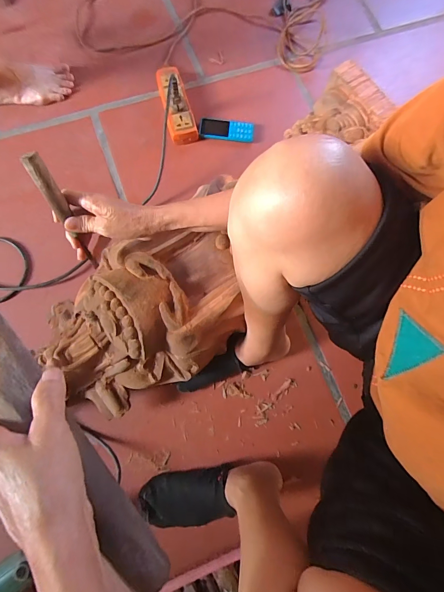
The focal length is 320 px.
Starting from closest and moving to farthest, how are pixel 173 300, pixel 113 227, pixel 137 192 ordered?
1. pixel 113 227
2. pixel 173 300
3. pixel 137 192

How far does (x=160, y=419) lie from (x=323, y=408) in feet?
1.032

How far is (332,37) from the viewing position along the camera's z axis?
84.7 cm

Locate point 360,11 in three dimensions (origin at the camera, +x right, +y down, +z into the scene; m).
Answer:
(0.395, -0.810, 0.903)

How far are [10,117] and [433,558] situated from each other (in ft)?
3.476

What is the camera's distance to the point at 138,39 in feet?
2.748

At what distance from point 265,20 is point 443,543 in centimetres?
111.2

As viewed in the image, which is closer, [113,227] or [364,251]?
[364,251]

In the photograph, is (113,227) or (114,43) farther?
(114,43)

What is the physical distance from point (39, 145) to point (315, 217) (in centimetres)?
77.1

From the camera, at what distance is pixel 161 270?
0.501 m

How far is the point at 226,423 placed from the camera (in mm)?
604

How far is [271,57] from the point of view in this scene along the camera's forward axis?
0.830 meters

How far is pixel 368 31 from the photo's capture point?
0.878 meters

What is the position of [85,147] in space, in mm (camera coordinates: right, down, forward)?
(-331, -360, 769)

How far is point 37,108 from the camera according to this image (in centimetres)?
77.0

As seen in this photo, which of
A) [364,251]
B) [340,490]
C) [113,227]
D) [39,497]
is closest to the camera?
[39,497]

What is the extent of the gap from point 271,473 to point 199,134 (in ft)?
2.376

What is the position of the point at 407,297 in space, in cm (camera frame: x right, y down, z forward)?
(18.0, 0.2, 30.9)

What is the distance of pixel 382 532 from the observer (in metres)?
0.253

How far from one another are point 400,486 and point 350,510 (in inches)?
2.61

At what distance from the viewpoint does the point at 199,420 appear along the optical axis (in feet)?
1.974

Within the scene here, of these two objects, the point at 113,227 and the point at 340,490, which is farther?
the point at 113,227
